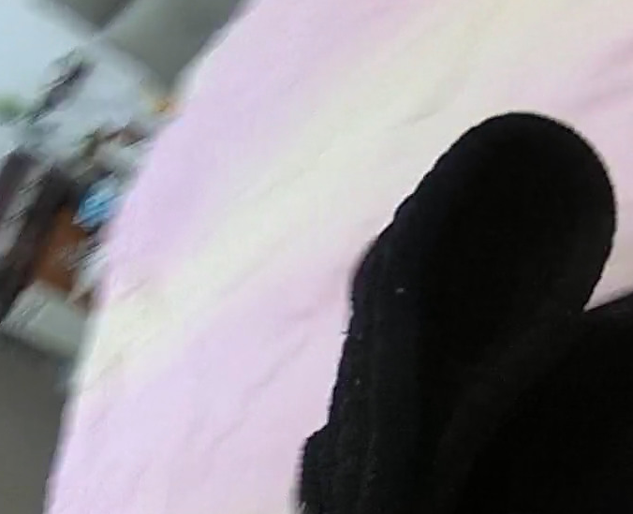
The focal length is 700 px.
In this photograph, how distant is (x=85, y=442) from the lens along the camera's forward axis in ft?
3.116

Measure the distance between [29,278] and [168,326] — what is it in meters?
1.367

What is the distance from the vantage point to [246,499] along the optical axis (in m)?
0.492

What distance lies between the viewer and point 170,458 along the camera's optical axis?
0.649m

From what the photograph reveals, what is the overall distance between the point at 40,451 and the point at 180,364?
7.820 feet

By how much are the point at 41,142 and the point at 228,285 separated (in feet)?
5.201

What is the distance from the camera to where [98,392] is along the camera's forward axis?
1001 mm

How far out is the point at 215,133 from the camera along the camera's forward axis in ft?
3.011

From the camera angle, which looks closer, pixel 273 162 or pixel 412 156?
pixel 412 156

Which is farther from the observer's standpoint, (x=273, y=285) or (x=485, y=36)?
(x=273, y=285)

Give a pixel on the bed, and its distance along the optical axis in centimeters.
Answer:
[473, 4], 51.7 centimeters

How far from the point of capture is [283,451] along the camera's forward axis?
480mm

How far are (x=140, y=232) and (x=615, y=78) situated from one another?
2.904 feet

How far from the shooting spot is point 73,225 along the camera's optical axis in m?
2.097

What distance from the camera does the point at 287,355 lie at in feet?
1.787

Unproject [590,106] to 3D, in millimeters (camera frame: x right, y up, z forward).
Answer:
(149, 87, 360)

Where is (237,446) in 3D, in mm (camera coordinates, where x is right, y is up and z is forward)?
(-65, -150, 545)
